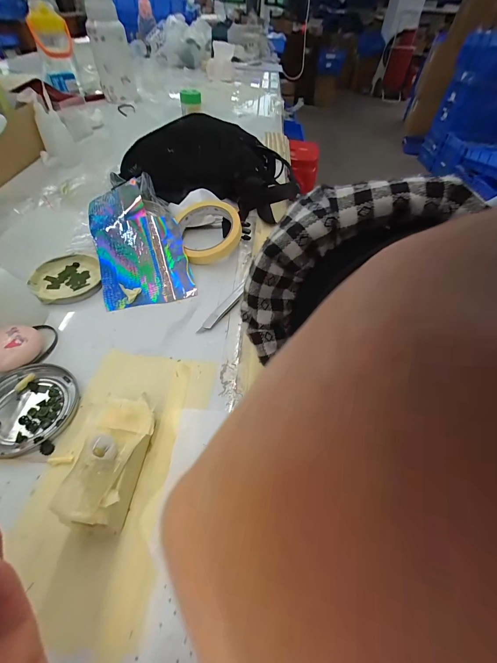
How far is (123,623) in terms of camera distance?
0.529ft

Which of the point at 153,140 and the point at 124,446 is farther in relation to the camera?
the point at 153,140

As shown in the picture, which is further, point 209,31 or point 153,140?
point 209,31

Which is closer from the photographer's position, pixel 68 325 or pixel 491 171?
pixel 68 325

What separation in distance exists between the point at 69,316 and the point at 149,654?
11.10 inches

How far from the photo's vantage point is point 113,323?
0.301m

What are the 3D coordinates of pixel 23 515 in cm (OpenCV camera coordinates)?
(-15.0, 12.3, 18.7)

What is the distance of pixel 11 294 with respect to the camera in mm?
282

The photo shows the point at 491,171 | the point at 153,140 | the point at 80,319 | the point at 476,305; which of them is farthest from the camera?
the point at 491,171

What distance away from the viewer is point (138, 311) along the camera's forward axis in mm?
314

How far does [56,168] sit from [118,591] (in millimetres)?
689

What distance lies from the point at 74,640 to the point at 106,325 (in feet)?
0.771

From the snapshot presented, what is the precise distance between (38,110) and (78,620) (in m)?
0.712

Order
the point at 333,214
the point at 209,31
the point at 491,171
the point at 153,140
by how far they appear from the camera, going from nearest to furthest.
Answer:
the point at 333,214
the point at 153,140
the point at 209,31
the point at 491,171

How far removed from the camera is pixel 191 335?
0.299 meters

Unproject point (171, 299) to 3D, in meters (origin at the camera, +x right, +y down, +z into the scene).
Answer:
(-0.091, -0.038, 0.329)

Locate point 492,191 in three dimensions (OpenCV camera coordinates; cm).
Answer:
(163.9, -94.3, 188.0)

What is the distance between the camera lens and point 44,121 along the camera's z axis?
0.514 m

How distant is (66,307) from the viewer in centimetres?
31.0

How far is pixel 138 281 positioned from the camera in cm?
33.0

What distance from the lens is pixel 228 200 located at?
496 millimetres

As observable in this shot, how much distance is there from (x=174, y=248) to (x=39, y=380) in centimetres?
20.5

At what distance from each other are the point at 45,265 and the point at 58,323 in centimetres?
9.7
